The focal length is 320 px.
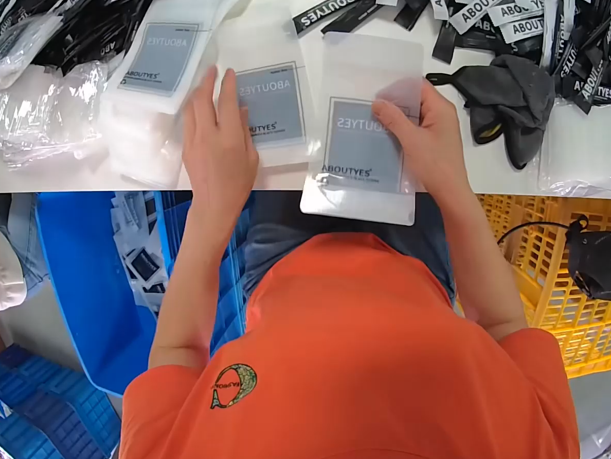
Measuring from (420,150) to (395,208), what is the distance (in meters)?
0.067

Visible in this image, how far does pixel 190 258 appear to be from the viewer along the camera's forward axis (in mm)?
345

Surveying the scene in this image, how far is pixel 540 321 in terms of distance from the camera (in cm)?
47.8

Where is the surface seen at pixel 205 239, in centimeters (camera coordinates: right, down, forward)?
(-11.0, 1.2, 33.9)

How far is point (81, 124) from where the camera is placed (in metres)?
0.357

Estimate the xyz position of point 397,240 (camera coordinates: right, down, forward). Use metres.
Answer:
(0.142, 0.018, 0.473)

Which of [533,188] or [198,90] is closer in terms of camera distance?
[198,90]

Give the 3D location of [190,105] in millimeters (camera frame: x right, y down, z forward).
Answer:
(-122, -130, 303)

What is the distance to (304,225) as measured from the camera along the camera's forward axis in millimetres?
528

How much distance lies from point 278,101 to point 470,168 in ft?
0.838

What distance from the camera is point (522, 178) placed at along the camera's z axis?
0.349 meters

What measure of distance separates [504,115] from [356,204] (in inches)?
8.91

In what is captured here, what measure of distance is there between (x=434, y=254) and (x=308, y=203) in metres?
0.253

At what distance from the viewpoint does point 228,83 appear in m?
0.314

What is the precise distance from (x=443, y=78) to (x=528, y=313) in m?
0.499

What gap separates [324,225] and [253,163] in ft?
0.712

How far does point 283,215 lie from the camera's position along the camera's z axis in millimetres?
535

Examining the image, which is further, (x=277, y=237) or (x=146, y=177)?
(x=277, y=237)

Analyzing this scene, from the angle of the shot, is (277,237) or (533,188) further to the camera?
(277,237)

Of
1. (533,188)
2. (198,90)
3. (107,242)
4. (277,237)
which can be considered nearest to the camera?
(198,90)

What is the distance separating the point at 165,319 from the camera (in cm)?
36.0

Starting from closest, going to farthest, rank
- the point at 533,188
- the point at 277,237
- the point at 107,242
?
the point at 533,188, the point at 277,237, the point at 107,242

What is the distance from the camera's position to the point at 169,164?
15.23 inches
